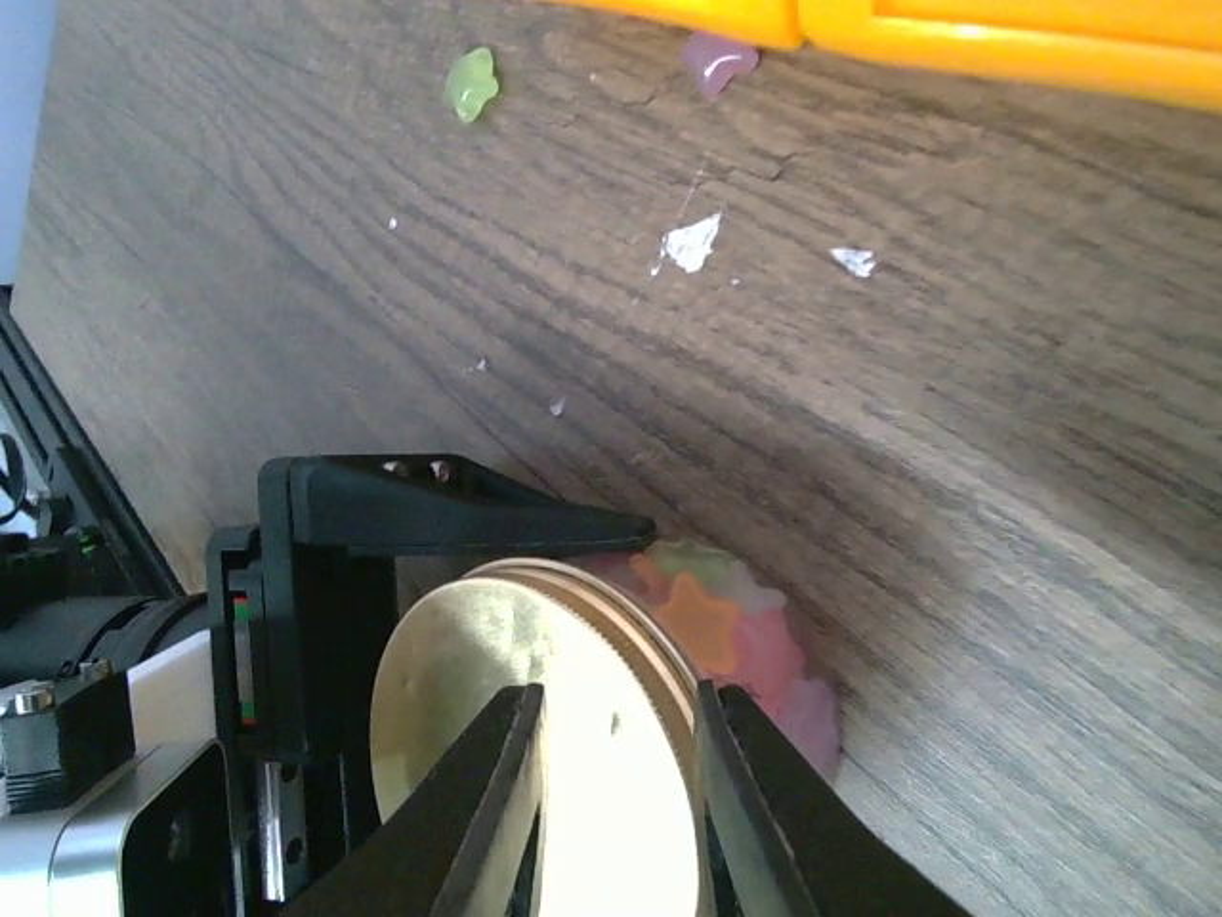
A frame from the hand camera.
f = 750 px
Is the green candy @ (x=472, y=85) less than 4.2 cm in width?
yes
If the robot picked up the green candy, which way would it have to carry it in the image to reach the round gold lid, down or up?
down
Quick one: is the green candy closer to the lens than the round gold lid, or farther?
farther
